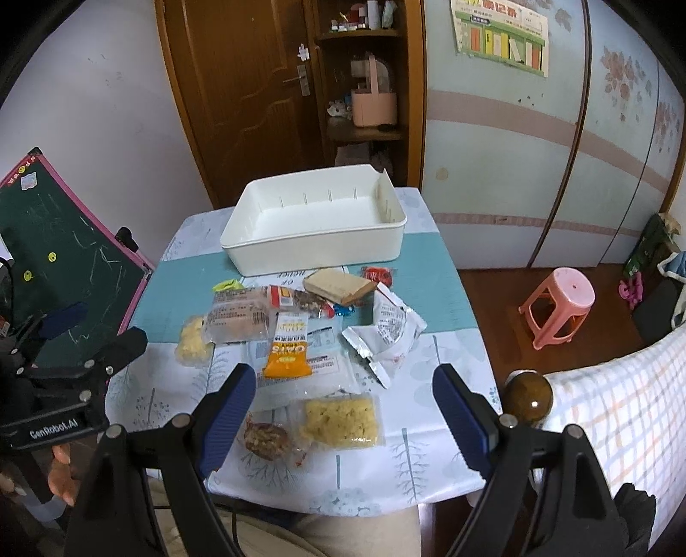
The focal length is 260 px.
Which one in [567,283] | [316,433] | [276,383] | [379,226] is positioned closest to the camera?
[316,433]

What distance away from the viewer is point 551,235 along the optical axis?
107.1 cm

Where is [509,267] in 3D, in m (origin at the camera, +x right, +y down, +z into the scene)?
(0.948, -0.157, 1.282)

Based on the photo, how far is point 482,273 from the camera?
4.235ft

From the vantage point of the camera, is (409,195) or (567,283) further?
(567,283)

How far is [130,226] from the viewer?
2.918 feet

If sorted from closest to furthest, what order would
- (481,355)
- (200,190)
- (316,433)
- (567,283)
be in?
(316,433) → (481,355) → (567,283) → (200,190)

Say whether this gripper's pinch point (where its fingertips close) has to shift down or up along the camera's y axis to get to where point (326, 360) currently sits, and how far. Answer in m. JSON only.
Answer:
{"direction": "down", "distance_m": 0.044}

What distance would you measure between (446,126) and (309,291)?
2.594 ft

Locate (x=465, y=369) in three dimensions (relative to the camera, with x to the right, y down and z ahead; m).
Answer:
(0.165, 0.101, 0.318)

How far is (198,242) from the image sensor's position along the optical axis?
1.859 feet

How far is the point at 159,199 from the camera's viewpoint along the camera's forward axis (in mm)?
1088

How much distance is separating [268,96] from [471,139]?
1.107m

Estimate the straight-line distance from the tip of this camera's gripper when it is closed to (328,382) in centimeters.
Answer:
18.1

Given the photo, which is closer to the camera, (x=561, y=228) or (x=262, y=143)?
(x=561, y=228)

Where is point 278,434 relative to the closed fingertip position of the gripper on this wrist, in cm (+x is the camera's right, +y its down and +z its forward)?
(-7.8, 12.9, 14.3)

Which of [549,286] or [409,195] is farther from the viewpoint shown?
[549,286]

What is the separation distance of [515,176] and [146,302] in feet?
4.375

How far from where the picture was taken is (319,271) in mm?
438

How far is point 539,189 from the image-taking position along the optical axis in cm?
87.8

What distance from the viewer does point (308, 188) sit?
0.572 m

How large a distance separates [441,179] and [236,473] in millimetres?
1080

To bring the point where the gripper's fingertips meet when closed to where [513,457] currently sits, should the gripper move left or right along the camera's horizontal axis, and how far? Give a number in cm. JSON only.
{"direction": "right", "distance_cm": 4.8}

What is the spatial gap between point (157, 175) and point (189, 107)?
508mm

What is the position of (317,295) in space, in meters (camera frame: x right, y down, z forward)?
(-0.040, 0.001, 0.396)

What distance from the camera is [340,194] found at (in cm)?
59.2

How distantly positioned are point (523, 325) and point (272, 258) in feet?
3.942
